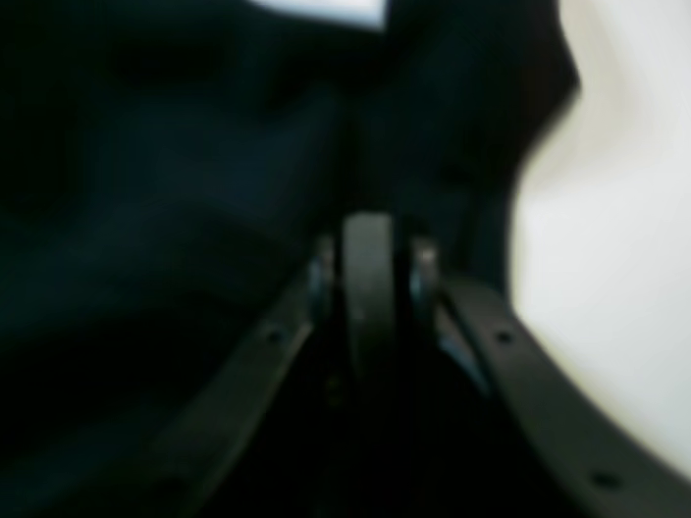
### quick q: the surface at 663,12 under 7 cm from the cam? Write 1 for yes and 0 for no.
0

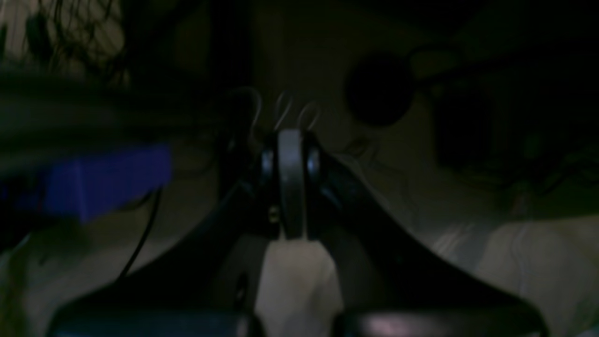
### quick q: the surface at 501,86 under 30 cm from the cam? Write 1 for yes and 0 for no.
0

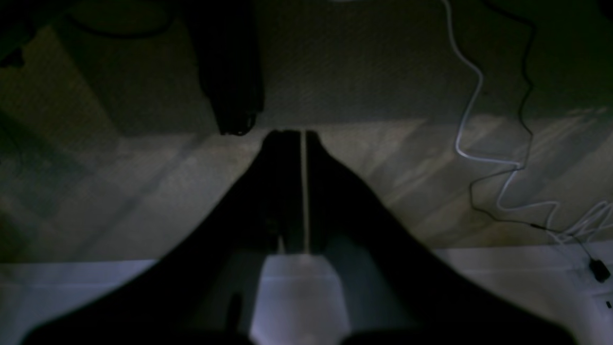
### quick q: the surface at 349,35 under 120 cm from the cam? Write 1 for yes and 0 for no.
1

